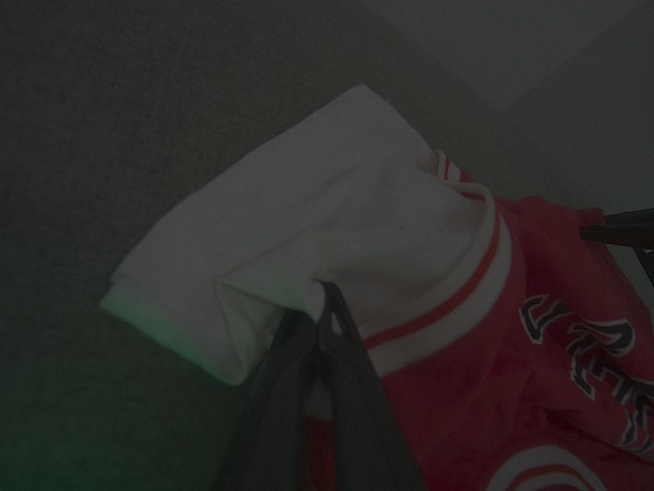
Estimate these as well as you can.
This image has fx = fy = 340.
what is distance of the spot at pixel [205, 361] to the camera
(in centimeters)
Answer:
7.9 cm
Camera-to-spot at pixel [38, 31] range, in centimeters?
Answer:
8.7 cm
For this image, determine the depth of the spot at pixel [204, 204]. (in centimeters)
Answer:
9.3 cm
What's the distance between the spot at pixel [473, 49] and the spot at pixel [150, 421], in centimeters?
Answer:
64.7 cm
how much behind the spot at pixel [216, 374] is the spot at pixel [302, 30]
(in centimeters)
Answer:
7.8 cm
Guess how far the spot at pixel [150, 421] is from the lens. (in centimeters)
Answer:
7.1 cm
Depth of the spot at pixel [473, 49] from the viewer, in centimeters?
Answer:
53.1 cm
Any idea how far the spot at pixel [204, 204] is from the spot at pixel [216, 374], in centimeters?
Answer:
4.5 cm
